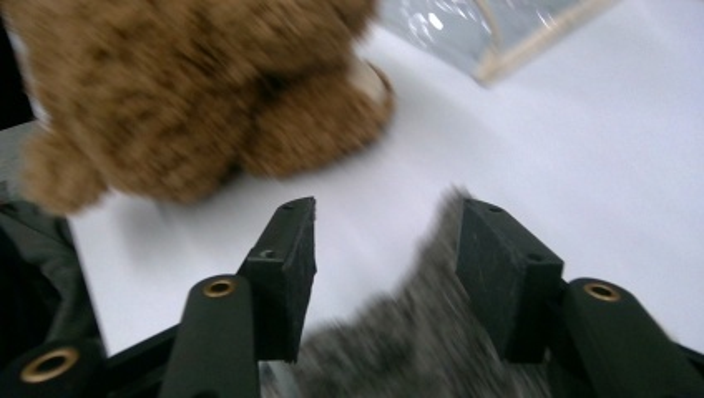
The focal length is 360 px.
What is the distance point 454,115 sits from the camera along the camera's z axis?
25.3 cm

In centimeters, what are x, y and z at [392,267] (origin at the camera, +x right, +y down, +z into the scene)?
(2.1, 3.6, 18.8)

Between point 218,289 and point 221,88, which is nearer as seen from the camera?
point 218,289

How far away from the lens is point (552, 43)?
0.29 metres

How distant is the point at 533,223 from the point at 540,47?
0.17 m

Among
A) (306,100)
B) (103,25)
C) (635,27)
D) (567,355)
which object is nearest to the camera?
(567,355)

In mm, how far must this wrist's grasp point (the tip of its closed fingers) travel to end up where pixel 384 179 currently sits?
115

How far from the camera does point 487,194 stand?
0.21 m

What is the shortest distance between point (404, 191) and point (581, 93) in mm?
152

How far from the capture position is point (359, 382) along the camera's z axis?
15.2cm

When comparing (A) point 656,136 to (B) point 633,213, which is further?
(A) point 656,136

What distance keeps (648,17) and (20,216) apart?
2.052ft

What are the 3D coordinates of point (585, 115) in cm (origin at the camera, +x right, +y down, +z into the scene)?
(15.5, -5.6, 23.8)

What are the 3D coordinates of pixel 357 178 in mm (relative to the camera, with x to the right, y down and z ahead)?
(4, -13, 228)

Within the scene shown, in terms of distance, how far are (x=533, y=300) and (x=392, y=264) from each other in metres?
0.12

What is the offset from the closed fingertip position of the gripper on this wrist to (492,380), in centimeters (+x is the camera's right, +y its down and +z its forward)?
(4.7, 6.6, 3.0)

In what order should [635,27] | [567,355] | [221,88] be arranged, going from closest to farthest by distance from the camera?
[567,355], [221,88], [635,27]

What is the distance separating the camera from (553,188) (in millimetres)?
206

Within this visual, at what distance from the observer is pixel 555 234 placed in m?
0.19

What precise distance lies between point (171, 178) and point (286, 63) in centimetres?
8.8

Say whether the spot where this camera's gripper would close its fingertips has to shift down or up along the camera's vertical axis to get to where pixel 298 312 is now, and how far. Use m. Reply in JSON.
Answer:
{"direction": "down", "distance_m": 0.019}

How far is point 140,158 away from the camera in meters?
0.18

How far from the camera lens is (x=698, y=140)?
21.5 centimetres

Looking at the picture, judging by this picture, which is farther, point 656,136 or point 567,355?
point 656,136

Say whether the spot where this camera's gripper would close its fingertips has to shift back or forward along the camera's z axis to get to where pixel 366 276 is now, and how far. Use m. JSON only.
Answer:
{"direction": "forward", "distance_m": 0.074}

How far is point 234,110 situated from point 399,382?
0.530 ft

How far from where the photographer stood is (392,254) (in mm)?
192
